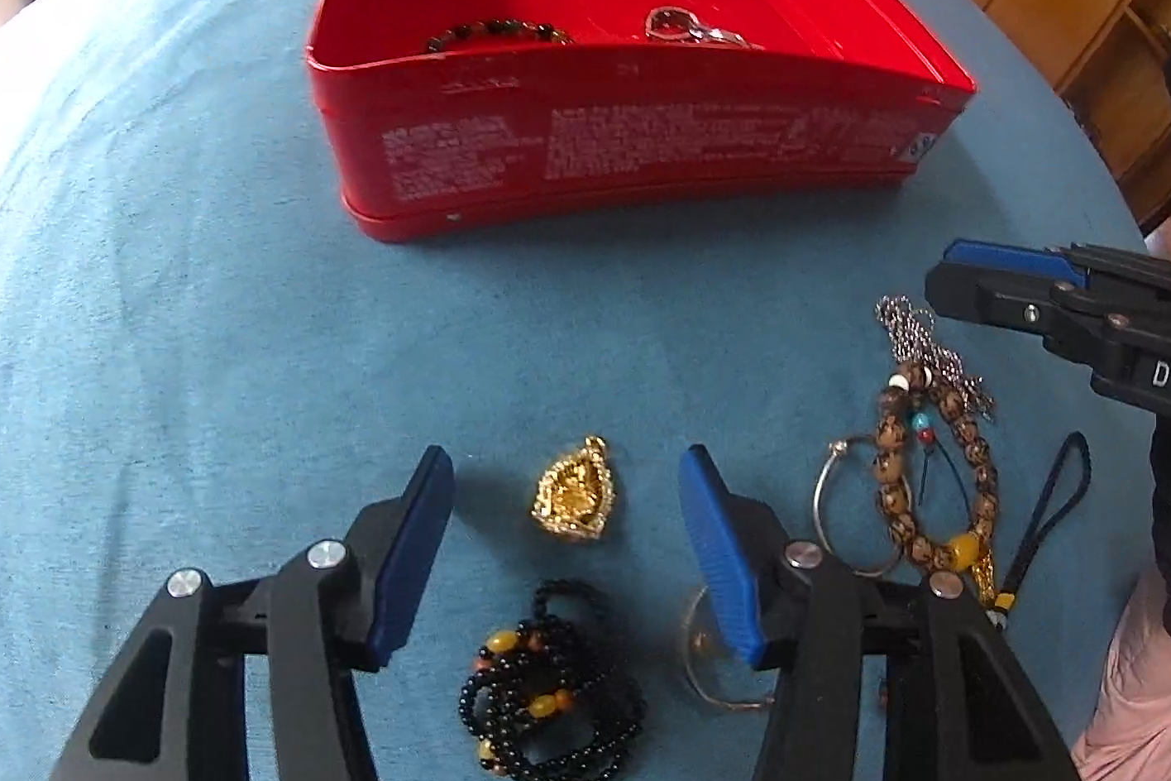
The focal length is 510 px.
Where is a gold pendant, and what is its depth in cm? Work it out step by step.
Pixel: (573, 503)
Edge pixels: (542, 474), (616, 499)
Span in pixels = sqrt((616 - 542)^2 + (499 - 474)^2) = 78 px
Real span ≈ 2.1 cm
Distance from the camera = focal length * real span / span in pixels = 510 * 2.1 / 78 = 13.7 cm
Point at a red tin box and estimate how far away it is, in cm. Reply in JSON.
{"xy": [631, 155], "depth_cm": 14.6}
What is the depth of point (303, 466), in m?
0.123
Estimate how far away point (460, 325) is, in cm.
14.6
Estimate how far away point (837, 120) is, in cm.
14.7
